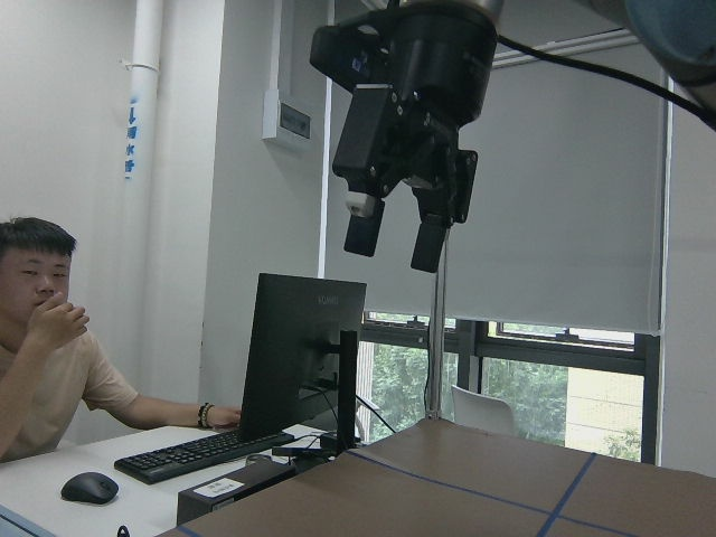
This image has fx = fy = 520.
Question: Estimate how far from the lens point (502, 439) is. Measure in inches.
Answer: 46.5 inches

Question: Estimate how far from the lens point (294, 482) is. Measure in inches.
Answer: 33.9 inches

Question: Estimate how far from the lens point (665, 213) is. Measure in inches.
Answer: 85.1 inches

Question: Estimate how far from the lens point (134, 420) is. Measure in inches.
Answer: 58.6 inches

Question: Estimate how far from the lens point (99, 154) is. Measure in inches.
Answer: 99.0 inches

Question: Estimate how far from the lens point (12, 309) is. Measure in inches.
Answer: 47.7 inches

